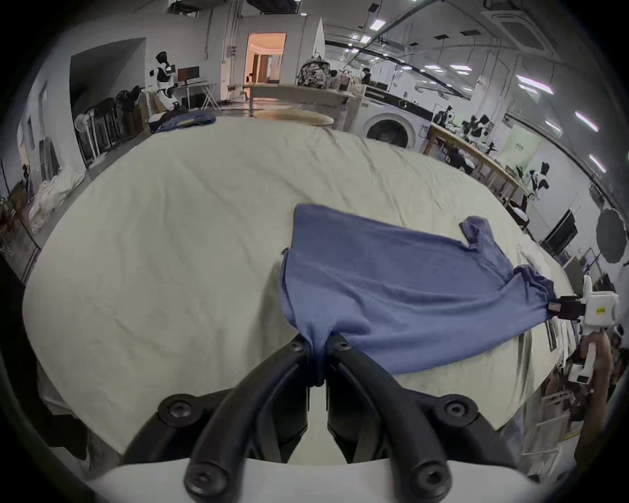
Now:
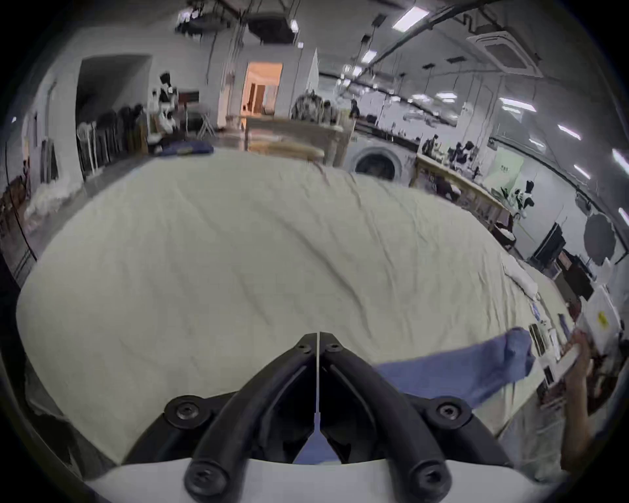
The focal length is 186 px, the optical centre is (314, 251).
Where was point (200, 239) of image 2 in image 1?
[201, 207]
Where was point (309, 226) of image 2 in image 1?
[320, 189]
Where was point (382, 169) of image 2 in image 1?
[394, 137]
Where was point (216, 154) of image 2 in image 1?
[218, 122]
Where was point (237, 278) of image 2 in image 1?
[241, 246]
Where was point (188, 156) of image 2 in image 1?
[189, 127]
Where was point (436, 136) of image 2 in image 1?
[450, 107]
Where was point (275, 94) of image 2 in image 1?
[279, 62]
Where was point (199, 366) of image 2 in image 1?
[200, 344]
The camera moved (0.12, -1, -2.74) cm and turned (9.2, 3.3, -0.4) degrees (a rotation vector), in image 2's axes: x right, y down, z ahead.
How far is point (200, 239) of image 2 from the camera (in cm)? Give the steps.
In image 1: (201, 207)
Lens distortion: too large to triangulate
Depth ≈ 31.9 cm
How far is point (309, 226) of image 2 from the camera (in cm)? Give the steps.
In image 1: (320, 189)
Lens distortion: small
Without the rotation = (320, 189) rotated by (-9.2, -3.3, 0.4) degrees = (310, 221)
Disparity in y = 221 - 226 = -5 px, too small to triangulate
Depth ≈ 43.3 cm
